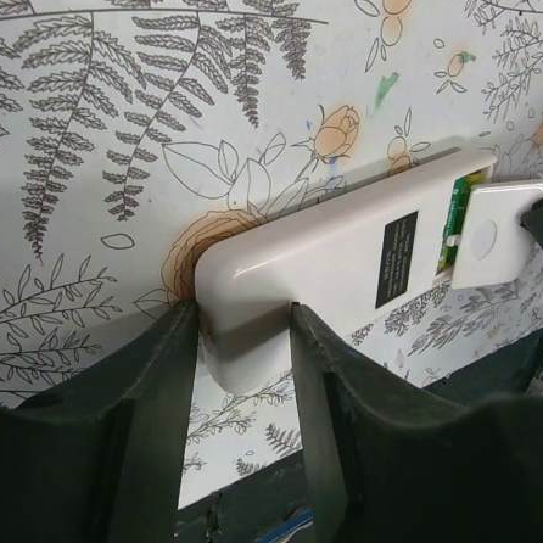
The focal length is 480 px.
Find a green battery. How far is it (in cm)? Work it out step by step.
Position in the image: (460, 192)
Edge pixels: (438, 270), (470, 174)
Apparent span = √((470 − 438)² + (270 − 174)²) = 101 px
Actual span ≈ 4.1 cm
Depth = focal length × actual span / apparent span = 480 × 4.1 / 101 = 19.5 cm
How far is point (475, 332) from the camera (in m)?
0.291
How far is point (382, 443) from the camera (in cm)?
5.0
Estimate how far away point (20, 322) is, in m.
0.121
